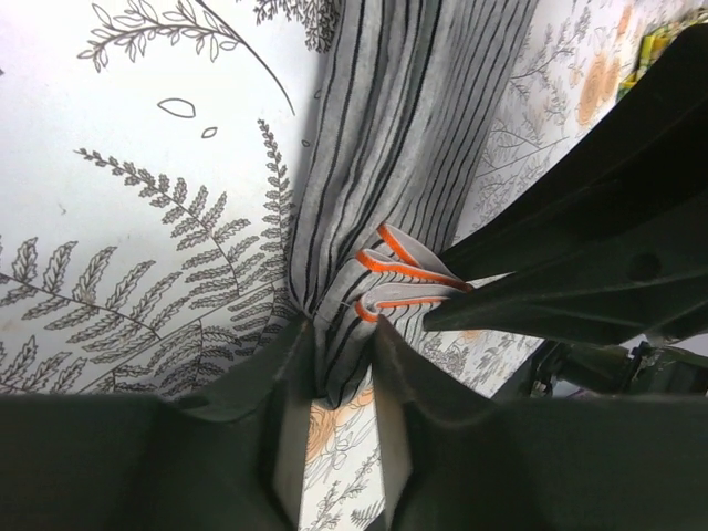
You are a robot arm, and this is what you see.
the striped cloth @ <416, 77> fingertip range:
8.0 cm
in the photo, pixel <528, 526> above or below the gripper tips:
below
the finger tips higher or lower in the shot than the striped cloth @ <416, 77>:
lower
